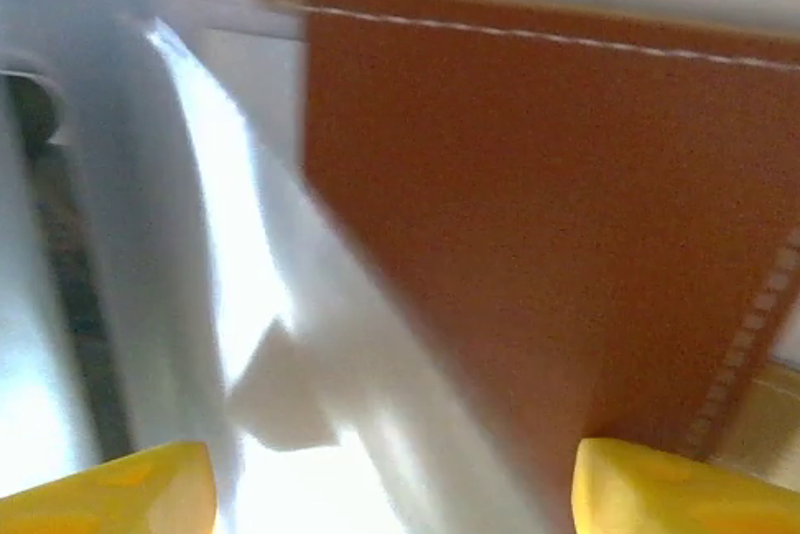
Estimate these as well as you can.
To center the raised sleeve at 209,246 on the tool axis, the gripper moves 2cm left and 3cm up.
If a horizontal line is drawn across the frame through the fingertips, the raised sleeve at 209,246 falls above it.
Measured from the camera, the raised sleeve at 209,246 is 8cm away.
